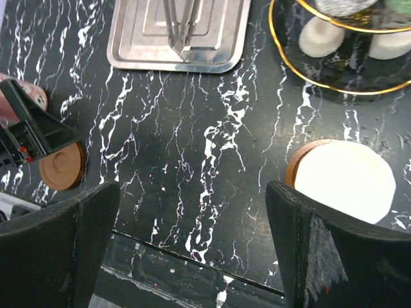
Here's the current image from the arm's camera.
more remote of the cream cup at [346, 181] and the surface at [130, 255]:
surface at [130, 255]
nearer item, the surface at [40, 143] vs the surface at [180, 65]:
surface at [40, 143]
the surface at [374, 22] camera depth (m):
0.233
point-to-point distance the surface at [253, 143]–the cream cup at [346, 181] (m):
0.172
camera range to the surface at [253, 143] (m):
0.383
